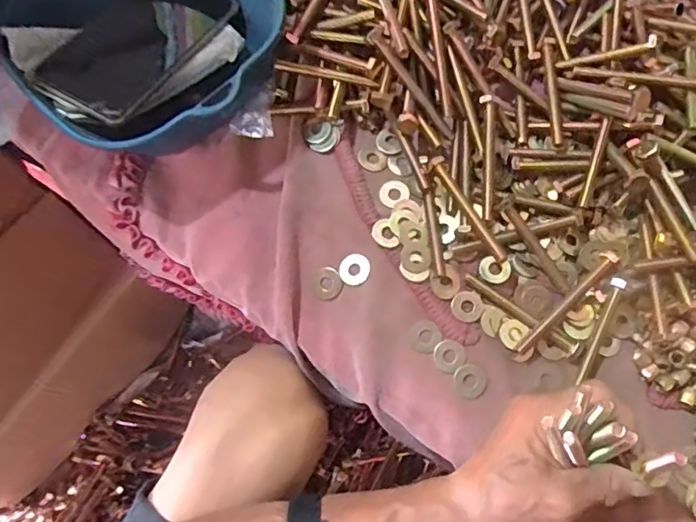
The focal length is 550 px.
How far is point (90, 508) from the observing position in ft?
2.338

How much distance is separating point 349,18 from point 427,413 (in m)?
0.328

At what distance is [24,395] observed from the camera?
0.690 m

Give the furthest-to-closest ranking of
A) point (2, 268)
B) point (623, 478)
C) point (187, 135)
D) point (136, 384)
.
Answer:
point (136, 384) > point (2, 268) > point (187, 135) > point (623, 478)

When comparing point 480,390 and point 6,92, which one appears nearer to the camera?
point 480,390

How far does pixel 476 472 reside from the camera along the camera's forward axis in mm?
338

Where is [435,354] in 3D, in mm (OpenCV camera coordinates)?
(70, 73, 416)

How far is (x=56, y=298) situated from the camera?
660 millimetres

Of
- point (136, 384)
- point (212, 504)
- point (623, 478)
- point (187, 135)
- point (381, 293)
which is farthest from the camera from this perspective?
point (136, 384)

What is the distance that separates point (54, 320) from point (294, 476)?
1.328 ft

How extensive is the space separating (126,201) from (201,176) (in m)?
0.062

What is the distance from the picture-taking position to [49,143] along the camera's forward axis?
485mm

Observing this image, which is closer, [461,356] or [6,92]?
[461,356]

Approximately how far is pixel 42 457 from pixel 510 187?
710mm

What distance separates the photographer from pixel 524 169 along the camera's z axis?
433 mm

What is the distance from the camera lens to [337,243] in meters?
0.446

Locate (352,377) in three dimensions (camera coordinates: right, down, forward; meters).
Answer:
(0.006, 0.090, 0.422)

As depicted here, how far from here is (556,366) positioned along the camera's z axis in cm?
40.3

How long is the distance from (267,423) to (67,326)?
407mm

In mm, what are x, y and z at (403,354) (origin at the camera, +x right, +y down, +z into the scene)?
(46, 73, 421)

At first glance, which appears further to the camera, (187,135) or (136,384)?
(136,384)

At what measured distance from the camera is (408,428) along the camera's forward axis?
1.346 feet

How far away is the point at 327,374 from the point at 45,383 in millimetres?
446
